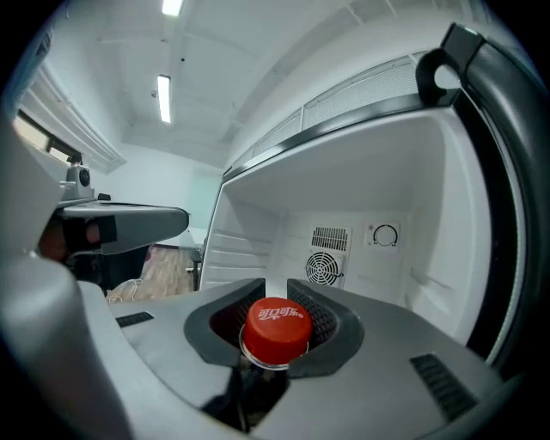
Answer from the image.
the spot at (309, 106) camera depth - 100.5 cm
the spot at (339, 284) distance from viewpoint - 24.1 cm
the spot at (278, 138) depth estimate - 135.7 cm
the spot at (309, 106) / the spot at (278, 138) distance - 48.7 cm
